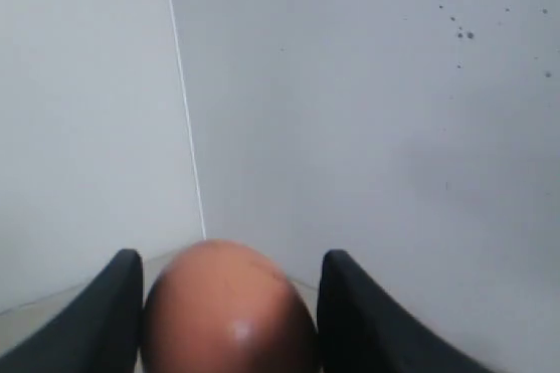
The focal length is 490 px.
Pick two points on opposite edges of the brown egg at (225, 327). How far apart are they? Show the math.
Real span ~ 3.8 cm
Opposite edges: (143, 327), (314, 327)
Span in the image = 314 - 143 = 171 px
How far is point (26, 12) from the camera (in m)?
0.702
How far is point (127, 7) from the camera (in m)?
0.783
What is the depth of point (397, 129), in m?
0.515
